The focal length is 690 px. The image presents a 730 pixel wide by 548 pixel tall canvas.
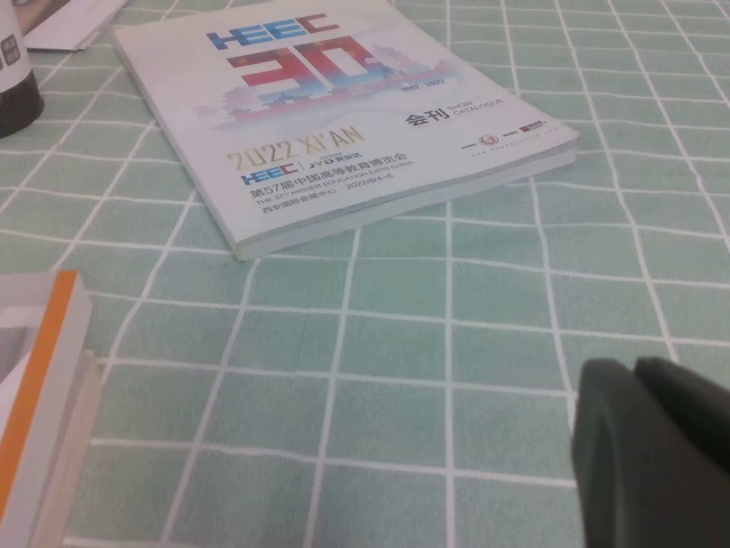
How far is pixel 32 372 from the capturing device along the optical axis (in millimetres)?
231

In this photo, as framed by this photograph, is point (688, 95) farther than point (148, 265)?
Yes

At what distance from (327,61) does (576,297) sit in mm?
270

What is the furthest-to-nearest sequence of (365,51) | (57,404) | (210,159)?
1. (365,51)
2. (210,159)
3. (57,404)

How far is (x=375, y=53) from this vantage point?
1.666 feet

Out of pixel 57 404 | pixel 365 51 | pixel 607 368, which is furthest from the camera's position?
pixel 365 51

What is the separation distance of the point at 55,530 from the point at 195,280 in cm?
13.5

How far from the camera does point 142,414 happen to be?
0.275 meters

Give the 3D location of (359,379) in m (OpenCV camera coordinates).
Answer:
(0.002, 0.041, 0.288)

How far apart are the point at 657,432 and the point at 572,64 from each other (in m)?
0.480

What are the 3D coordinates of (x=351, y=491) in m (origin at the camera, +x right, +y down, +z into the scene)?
(-0.001, 0.076, 0.249)

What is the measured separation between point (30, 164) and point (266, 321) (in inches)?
7.91

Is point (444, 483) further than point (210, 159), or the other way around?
point (210, 159)

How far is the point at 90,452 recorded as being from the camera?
10.31 inches

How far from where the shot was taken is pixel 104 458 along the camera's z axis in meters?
0.260

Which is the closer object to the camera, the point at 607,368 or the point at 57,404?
the point at 607,368

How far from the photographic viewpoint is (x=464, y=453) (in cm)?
26.1

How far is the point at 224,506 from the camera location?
245 millimetres

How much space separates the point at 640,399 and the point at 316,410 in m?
0.191

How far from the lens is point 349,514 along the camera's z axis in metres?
0.243

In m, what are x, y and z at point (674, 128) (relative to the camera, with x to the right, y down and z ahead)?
(0.204, -0.098, 0.445)

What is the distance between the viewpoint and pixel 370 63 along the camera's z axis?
0.494m

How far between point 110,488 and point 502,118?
308 millimetres
